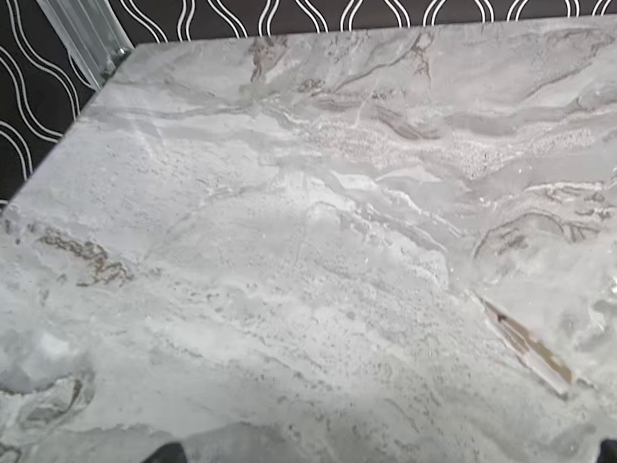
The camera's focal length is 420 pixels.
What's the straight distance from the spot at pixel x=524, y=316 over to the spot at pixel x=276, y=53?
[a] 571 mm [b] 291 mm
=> b
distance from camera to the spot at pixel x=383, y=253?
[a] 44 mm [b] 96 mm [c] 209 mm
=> c
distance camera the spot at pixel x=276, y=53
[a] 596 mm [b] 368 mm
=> b
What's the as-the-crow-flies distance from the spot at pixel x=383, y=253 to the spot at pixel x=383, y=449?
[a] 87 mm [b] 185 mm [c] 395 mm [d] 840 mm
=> a
